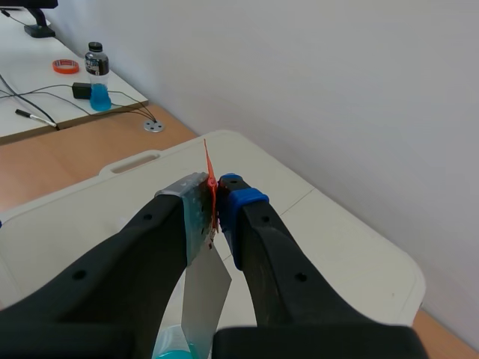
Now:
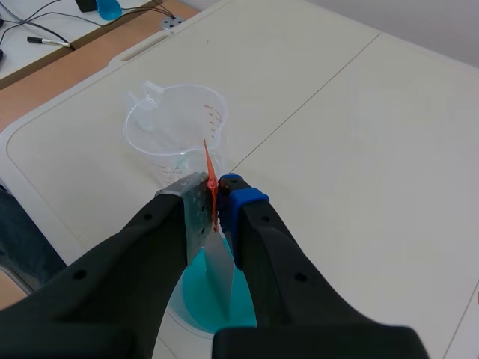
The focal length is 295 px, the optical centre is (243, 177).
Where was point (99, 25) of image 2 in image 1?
[87, 113]
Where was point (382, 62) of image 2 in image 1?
[312, 213]
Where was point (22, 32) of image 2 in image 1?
[12, 103]
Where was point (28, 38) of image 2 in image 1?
[17, 110]
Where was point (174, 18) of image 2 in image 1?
[155, 122]
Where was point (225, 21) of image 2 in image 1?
[202, 155]
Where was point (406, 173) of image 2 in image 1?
hidden
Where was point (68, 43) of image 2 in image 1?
[54, 123]
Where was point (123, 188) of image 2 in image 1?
hidden
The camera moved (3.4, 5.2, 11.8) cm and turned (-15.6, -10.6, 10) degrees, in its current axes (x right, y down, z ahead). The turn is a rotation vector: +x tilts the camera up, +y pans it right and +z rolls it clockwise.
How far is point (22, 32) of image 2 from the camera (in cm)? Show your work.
Same point in image 1: (12, 103)
Lens distortion: too large to triangulate
Estimated depth: about 86.0 cm
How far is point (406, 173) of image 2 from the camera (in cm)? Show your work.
Same point in image 1: hidden, so can't triangulate
Estimated depth: about 32.5 cm
